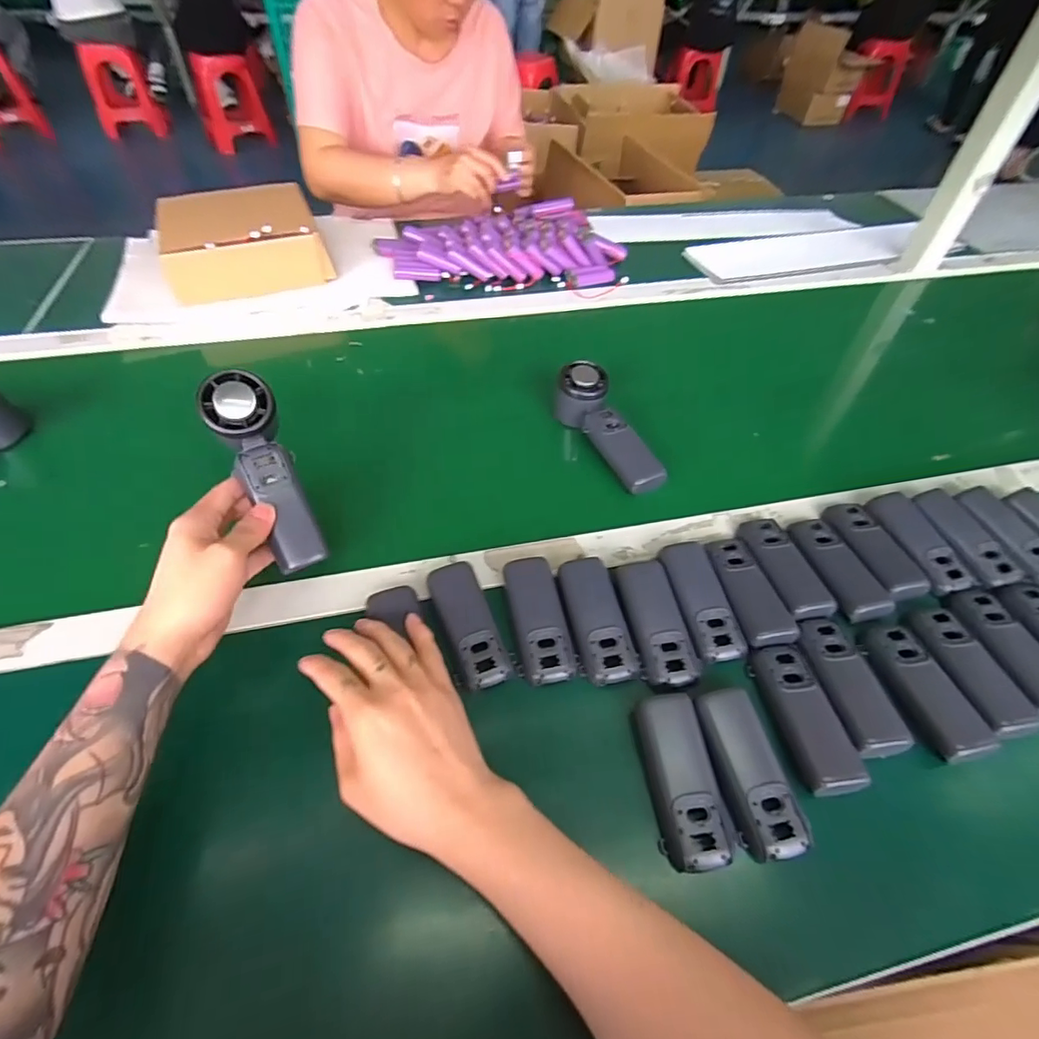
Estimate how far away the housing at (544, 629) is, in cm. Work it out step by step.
Opposite edges: (524, 558), (552, 684)
Physical size ≈ 10.6 cm
Size in the image = √((552 - 524)² + (684 - 558)²) = 129 px
Focal length ≈ 530 px
Distance from the camera = focal length × physical size / size in the image = 530 × 10.6 / 129 = 43.6 cm
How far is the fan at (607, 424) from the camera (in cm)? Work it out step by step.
Opposite edges: (564, 366), (642, 494)
Physical size ≈ 15.7 cm
Size in the image = √((642 - 564)² + (494 - 366)²) = 150 px
Distance from the camera = focal length × physical size / size in the image = 530 × 15.7 / 150 = 55.5 cm
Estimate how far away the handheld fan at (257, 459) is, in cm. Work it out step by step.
Opposite edges: (221, 371), (316, 563)
Physical size ≈ 17.7 cm
Size in the image = √((316 - 221)² + (563 - 371)²) = 214 px
Distance from the camera = focal length × physical size / size in the image = 530 × 17.7 / 214 = 43.8 cm
